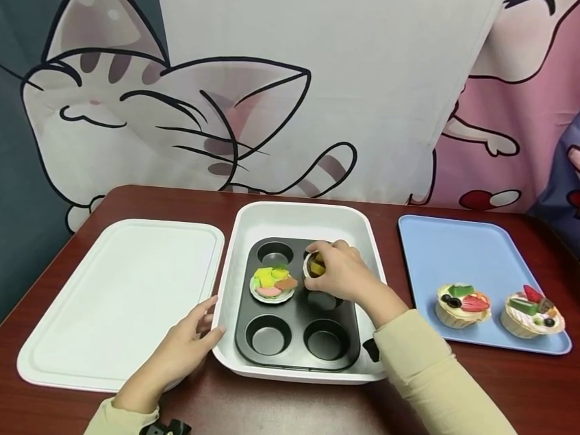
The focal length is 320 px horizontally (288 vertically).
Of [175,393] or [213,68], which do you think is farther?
[213,68]

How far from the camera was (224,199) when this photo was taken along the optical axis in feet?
2.486

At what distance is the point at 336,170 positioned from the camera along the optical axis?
2.317ft

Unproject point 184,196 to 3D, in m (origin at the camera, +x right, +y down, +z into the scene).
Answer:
(-0.253, -0.056, 0.751)

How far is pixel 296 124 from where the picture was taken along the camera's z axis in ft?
2.075

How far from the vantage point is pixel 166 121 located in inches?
25.10

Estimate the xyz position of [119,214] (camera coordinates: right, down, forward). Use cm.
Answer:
(-37.6, -0.7, 67.8)

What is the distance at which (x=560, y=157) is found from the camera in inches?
25.53

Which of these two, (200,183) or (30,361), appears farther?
(200,183)

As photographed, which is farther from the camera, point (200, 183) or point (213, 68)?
point (200, 183)

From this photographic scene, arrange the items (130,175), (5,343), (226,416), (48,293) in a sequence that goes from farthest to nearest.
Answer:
(130,175) > (48,293) > (5,343) > (226,416)

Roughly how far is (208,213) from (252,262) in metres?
0.206

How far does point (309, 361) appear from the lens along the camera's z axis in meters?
0.443

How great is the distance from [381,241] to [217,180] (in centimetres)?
39.9

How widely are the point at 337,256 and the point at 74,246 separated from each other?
50.9 cm

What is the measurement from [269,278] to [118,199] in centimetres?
45.5

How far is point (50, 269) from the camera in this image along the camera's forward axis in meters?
0.546

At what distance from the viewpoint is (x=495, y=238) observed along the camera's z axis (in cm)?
66.6

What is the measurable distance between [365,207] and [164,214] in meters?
0.467

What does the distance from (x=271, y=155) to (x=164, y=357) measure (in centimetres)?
47.8

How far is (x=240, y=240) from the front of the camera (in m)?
0.608

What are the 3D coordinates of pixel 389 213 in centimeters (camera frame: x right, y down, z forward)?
(22.8, -1.0, 75.7)

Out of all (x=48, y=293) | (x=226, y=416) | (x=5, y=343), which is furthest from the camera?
(x=48, y=293)
